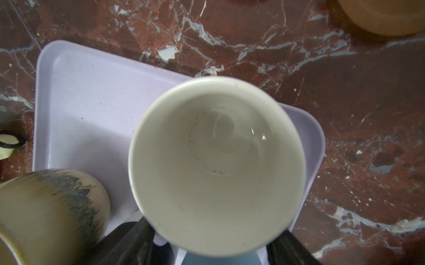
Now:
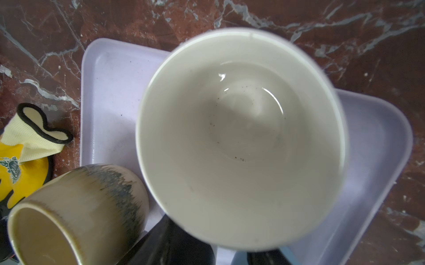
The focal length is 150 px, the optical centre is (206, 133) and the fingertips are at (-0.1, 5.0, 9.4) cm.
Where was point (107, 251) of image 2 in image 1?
[57, 257]
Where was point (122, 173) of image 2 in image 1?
[79, 178]
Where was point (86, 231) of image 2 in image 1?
[33, 238]
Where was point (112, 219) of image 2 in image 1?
[64, 224]
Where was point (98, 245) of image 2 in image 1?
[47, 251]
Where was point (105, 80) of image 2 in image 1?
[64, 81]
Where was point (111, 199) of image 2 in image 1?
[65, 204]
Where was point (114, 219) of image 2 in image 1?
[67, 224]
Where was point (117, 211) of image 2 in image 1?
[71, 215]
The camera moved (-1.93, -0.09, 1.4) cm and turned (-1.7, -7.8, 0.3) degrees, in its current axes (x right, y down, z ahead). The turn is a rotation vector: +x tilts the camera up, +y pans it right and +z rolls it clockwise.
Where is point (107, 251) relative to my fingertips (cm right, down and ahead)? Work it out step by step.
Same point in image 1: (57, 257)
Lens distortion: small
Corrected for the turn = (57, 257) rotated by (1.7, 7.8, -0.3) degrees = (96, 237)
Parallax in y = 237 - 251 = -14 px
Pixels from centre = 237 - 133 = 104 px
Depth = (focal length * move down - pixels from centre * move ahead) / parallax = (150 * (-0.09) - 104 * 1.4) / (-14) = (-13.5 - 145.6) / (-14) = -159.1 / (-14) = 11.4 cm
Right of the camera: about -7.6 cm
Down from the camera: about 8.5 cm
From the fingertips = (right, down, depth) - fingertips = (-7.6, 8.5, 11.4) - (-0.1, 5.0, 9.4) = (-7.5, 3.5, 2.0) cm
Between the fingers? no
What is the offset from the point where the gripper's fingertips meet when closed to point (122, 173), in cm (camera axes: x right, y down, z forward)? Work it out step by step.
Same point in image 1: (79, 178)
Lens distortion: small
Corrected for the turn = (79, 178) rotated by (1.7, 7.8, -0.3) degrees = (112, 170)
Parallax in x = 112 - 122 = -10 px
Pixels from centre = 112 - 206 = -94 px
Depth = (focal length * move right - pixels from centre * move ahead) / parallax = (150 * (-1.93) - (-94) * 1.4) / (-10) = (-289.5 - (-131.6)) / (-10) = -157.9 / (-10) = 15.8 cm
Right of the camera: about -8.9 cm
Down from the camera: about 4.0 cm
From the fingertips = (right, down, depth) - fingertips = (-8.9, 4.0, 15.8) - (-0.1, 5.0, 9.4) = (-8.8, -1.0, 6.4) cm
Between the fingers? no
